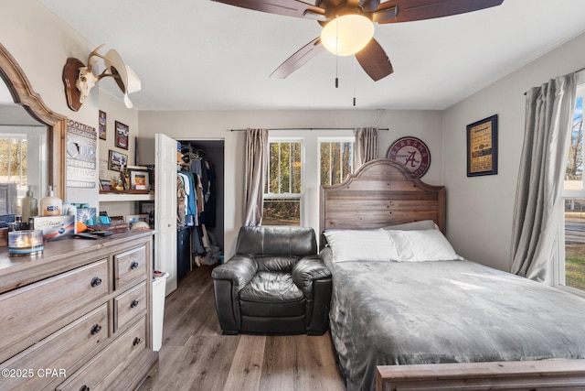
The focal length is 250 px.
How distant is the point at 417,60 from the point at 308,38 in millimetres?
1018

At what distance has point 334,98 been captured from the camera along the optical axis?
2.99m

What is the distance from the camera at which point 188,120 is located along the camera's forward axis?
11.4 ft

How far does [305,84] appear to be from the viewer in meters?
2.61

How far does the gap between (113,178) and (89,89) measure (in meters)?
1.59

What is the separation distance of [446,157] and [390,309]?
8.83 ft

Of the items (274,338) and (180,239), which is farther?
(180,239)

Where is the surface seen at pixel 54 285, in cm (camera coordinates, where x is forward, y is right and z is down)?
(101, -97, 36)

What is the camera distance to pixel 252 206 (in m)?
3.31

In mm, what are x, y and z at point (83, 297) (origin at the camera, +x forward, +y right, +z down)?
(1151, -974, 473)

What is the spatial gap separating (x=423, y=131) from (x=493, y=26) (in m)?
1.81

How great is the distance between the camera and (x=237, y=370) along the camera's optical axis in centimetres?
183

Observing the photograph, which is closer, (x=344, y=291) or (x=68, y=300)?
(x=68, y=300)

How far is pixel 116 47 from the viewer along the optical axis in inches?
77.7

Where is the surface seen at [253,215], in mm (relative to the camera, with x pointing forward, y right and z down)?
(3334, -524, 271)

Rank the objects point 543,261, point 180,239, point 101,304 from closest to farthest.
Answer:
point 101,304
point 543,261
point 180,239

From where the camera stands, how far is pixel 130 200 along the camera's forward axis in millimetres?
3148

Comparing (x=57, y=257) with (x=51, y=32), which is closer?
(x=57, y=257)

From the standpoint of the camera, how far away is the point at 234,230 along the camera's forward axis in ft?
11.3

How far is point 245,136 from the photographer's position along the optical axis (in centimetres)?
344

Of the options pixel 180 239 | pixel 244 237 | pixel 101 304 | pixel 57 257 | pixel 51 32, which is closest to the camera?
pixel 57 257

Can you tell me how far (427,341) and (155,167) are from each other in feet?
9.87

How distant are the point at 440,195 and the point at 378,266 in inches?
63.8
